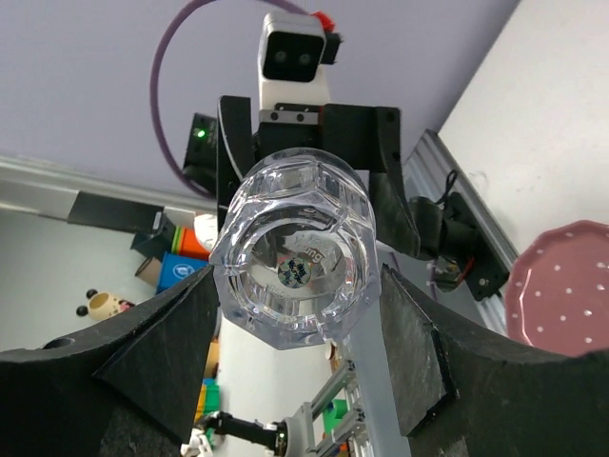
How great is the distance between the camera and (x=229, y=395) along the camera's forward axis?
2.352 m

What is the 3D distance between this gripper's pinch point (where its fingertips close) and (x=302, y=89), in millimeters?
189

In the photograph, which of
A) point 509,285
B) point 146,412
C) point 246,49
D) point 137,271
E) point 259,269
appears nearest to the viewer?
point 146,412

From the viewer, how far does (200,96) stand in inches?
26.75

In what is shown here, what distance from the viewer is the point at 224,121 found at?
9.93 inches

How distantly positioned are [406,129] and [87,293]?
8.548 feet

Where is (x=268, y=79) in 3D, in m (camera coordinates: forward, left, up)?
(0.283, 0.033, 0.112)

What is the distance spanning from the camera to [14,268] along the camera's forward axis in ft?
8.936

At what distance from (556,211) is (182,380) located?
522mm

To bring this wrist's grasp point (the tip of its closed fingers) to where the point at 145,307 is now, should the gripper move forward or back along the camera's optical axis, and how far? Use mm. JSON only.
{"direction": "back", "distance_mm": 50}

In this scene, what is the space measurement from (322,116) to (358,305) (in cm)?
18.1

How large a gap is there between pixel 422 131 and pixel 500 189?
279mm

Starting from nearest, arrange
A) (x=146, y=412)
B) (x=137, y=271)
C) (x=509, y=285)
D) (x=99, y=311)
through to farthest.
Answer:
(x=146, y=412), (x=509, y=285), (x=99, y=311), (x=137, y=271)

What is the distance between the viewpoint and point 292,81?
28.8 centimetres

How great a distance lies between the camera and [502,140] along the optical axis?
1.952 feet

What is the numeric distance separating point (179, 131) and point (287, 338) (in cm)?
66.8

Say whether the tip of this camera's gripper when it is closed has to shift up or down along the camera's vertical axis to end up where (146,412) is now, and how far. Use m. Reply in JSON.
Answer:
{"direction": "down", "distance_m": 0.023}

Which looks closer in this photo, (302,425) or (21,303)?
(302,425)

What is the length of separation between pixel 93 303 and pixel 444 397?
9.381 ft

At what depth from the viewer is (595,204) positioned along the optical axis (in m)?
0.436

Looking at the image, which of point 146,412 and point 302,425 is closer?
point 146,412

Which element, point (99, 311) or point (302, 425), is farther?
point (99, 311)

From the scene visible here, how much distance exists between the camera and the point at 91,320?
256.4 cm

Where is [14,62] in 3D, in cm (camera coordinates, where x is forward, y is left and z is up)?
(61.0, 49.0, 27.1)

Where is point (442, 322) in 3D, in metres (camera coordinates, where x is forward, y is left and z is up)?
(0.087, -0.031, -0.022)

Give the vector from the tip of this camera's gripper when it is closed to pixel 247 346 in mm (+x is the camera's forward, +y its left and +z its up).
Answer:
(2465, 442, -817)

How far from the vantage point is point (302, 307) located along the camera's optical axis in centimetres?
14.8
